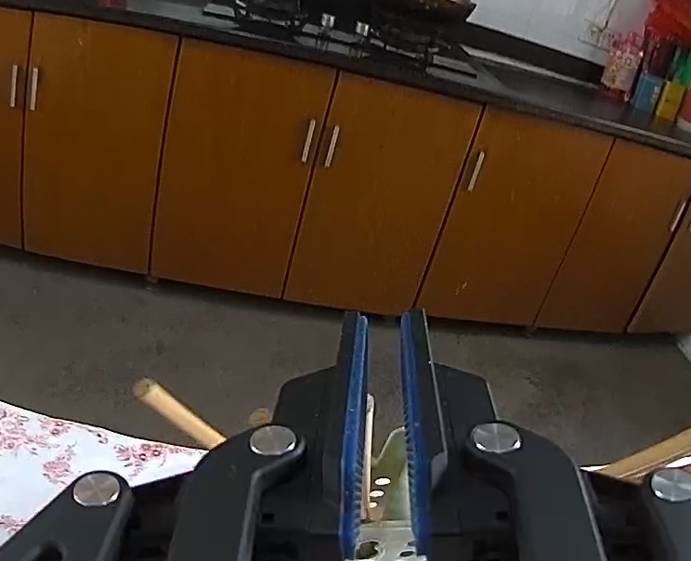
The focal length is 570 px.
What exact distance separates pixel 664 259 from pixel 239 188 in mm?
1334

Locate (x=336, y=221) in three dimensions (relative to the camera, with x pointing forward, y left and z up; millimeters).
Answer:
(1461, 23, 150)

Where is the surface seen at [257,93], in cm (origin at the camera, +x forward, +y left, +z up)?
(124.8, 20.5, 42.1)

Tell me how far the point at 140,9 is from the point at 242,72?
0.942 ft

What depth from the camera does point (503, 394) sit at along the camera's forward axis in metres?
1.553

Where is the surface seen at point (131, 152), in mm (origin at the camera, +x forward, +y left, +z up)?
(1296, 522, 292)

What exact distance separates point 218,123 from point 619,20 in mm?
1488

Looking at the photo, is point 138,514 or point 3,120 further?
point 3,120

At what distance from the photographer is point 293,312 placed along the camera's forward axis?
1.652m

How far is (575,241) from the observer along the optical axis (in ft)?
5.180

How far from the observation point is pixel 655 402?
1650 mm

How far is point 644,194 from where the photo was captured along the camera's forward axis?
1.512 metres

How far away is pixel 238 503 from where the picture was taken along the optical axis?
71mm

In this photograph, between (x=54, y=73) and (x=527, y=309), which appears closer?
(x=54, y=73)

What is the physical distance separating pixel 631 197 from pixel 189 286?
1.306 meters

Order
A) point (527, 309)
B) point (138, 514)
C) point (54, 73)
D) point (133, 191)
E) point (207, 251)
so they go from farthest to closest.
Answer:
point (527, 309), point (207, 251), point (133, 191), point (54, 73), point (138, 514)

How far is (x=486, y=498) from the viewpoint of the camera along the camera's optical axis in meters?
0.077

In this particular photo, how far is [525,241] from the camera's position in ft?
5.109

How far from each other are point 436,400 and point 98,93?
1.332m

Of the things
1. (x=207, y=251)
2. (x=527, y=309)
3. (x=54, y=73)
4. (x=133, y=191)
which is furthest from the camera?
(x=527, y=309)

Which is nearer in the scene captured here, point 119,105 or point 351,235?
point 119,105

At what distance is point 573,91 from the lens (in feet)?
5.356

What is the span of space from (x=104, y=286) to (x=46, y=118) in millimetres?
493
